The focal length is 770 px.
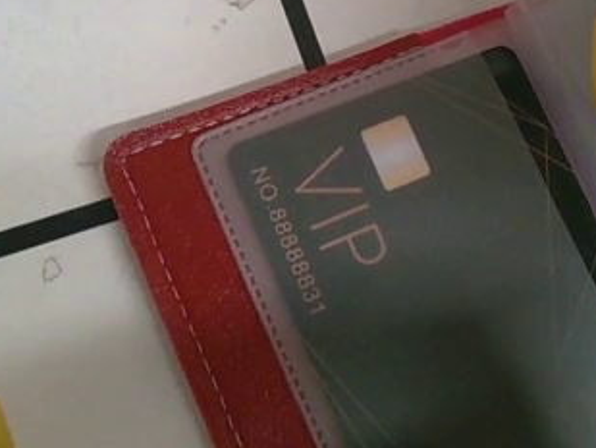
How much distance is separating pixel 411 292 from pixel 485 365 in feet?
0.06

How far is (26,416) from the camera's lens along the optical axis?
0.12 metres

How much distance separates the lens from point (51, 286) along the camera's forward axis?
124mm

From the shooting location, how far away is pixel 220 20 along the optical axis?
0.13 metres

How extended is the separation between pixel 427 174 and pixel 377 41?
2.8 centimetres

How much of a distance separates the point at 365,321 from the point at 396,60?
0.150 feet

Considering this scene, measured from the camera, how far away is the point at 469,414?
12.3 cm

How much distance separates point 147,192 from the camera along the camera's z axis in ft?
0.41

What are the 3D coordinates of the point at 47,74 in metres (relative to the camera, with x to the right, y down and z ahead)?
(-0.041, -0.025, 0.129)

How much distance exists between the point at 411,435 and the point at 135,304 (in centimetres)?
4.8

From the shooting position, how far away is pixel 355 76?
13.1 centimetres

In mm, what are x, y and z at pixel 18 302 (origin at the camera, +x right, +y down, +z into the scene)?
(-43, 12, 124)

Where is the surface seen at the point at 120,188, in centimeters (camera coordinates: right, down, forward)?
(-2.8, -0.6, 12.5)

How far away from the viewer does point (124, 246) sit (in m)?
0.13

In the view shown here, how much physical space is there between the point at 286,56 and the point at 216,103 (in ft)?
0.05

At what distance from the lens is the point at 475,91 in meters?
0.13

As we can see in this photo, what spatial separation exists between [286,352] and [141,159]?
39 mm

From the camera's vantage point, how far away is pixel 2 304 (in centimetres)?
12.3
